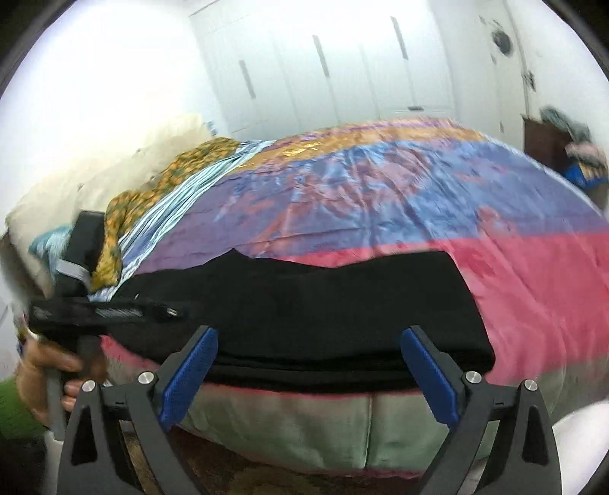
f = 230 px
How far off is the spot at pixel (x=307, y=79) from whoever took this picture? 172.3 centimetres.
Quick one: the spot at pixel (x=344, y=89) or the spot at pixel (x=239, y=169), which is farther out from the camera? The spot at pixel (x=344, y=89).
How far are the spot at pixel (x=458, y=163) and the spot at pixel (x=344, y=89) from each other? 182.0 centimetres.
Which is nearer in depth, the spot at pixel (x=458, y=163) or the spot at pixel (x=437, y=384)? The spot at pixel (x=437, y=384).
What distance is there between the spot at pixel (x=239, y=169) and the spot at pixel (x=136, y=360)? 98.0 centimetres.
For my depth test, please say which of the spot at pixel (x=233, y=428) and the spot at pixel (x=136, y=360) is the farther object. The spot at pixel (x=136, y=360).
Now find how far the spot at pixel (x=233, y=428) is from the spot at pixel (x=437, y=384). 20.6 centimetres.
